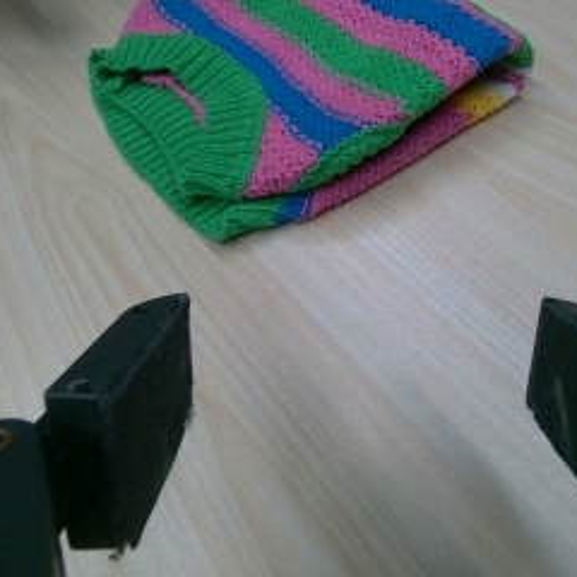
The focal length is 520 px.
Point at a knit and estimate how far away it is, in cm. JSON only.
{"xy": [272, 102], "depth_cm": 18.9}
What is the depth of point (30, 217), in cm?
20.2
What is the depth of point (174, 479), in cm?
13.5
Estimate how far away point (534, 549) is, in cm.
11.3
